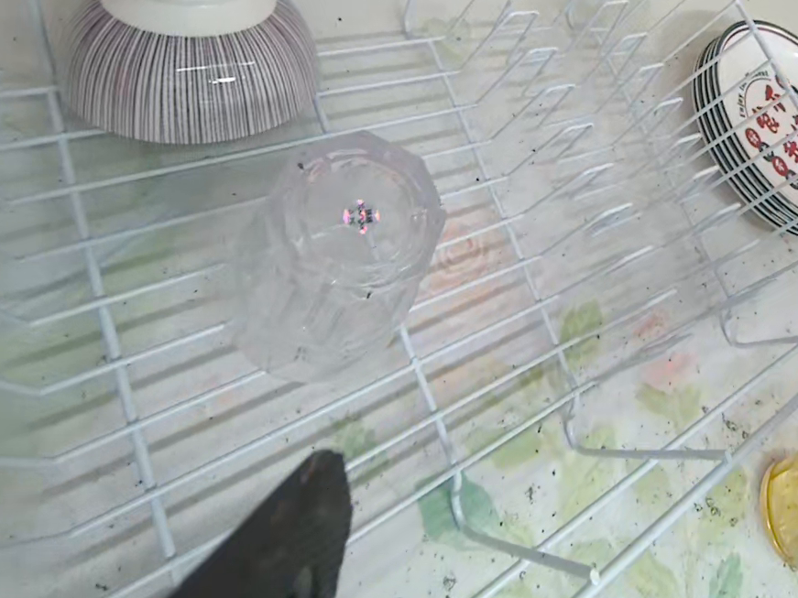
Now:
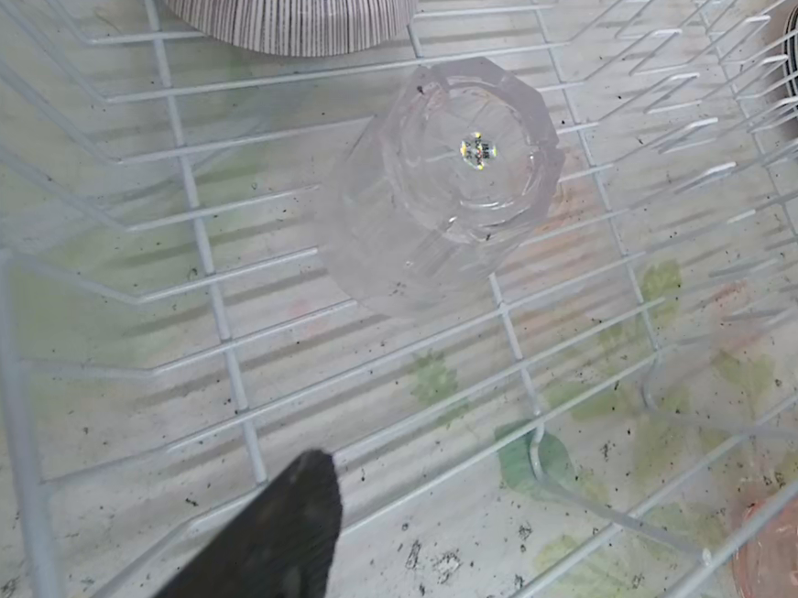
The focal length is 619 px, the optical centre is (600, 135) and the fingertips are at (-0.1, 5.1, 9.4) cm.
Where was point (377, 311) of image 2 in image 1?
[291, 379]
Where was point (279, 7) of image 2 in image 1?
[177, 100]
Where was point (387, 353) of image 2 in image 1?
[299, 418]
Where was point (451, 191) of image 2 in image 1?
[334, 257]
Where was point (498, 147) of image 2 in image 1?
[382, 212]
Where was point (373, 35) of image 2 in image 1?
[273, 117]
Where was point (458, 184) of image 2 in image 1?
[343, 250]
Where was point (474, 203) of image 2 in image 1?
[355, 266]
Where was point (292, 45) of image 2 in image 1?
[192, 134]
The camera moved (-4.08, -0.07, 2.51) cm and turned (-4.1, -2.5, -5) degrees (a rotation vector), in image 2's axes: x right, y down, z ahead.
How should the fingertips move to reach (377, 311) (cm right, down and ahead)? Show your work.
Match in image 1: (291, 379)
Lens distortion: small
Without the rotation = (291, 379) rotated by (4.1, 2.5, 5) degrees = (314, 300)
Disparity in x = 314 − 377 = -63 px
Pixels from centre = 314 − 600 = -286 px
Depth = (focal length × move right − pixels from centre × move ahead) / disparity = (619 × (-4.08) − (-286) × 2.51) / (-63) = (-2525.52 − (-717.86)) / (-63) = -1807.66 / (-63) = 28.7 cm
Right of the camera ≈ -10.3 cm
Down from the camera ≈ 7.6 cm
Offset = (right, down, depth) − fingertips = (-10.3, 7.6, 28.7) − (-0.1, 5.1, 9.4) = (-10.2, 2.5, 19.3) cm
Between the fingers? no
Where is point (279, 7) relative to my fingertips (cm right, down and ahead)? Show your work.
Match in image 1: (177, 100)
Lens distortion: small
Without the rotation = (177, 100) rotated by (4.1, 2.5, 5) degrees = (218, 22)
Disparity in x = 218 − 279 = -61 px
Pixels from centre = 218 − 600 = -382 px
Depth = (focal length × move right − pixels from centre × move ahead) / disparity = (619 × (-4.08) − (-382) × 2.51) / (-61) = (-2525.52 − (-958.82)) / (-61) = -1566.7 / (-61) = 25.7 cm
Right of the camera ≈ -13.3 cm
Down from the camera ≈ -5.0 cm
Offset = (right, down, depth) − fingertips = (-13.3, -5.0, 25.7) − (-0.1, 5.1, 9.4) = (-13.2, -10.1, 16.3) cm
Between the fingers? no
